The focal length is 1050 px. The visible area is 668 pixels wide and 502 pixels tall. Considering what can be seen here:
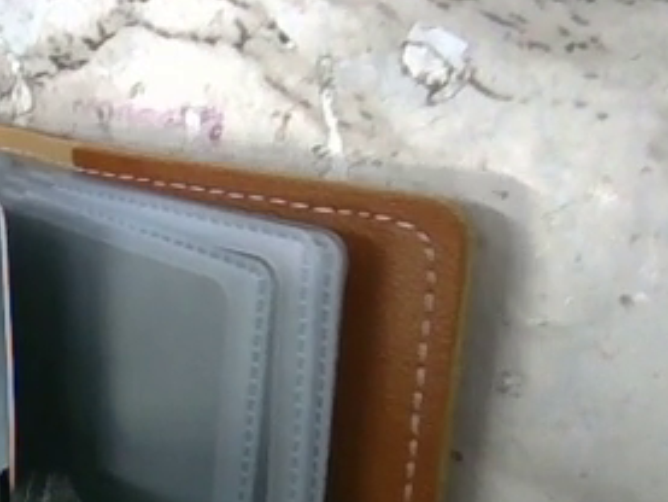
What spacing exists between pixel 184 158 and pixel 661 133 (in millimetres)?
59

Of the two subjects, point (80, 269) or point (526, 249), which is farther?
point (80, 269)

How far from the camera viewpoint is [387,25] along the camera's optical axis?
0.129 metres

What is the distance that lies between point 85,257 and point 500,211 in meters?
0.058

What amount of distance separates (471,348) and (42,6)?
80 mm

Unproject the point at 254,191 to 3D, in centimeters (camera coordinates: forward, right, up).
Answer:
(13.8, -1.1, 0.8)

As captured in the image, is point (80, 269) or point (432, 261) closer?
point (432, 261)

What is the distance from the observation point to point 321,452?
131 mm

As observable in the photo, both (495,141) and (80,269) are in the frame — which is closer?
(495,141)

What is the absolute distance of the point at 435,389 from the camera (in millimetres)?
128

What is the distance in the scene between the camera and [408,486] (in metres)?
0.132

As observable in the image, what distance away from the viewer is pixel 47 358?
0.156 metres

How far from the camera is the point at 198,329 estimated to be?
0.139 meters

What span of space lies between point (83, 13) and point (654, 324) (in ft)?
0.283

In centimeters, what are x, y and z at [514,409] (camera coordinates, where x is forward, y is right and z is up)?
(12.9, 2.0, -1.9)

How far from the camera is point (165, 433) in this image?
0.473 feet

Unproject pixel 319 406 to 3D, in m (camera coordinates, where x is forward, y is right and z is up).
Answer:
(0.130, -0.002, -0.019)

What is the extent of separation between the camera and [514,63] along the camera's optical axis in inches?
4.84

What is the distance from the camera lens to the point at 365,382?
0.440 ft

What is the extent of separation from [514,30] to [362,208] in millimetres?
25

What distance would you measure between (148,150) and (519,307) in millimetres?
55
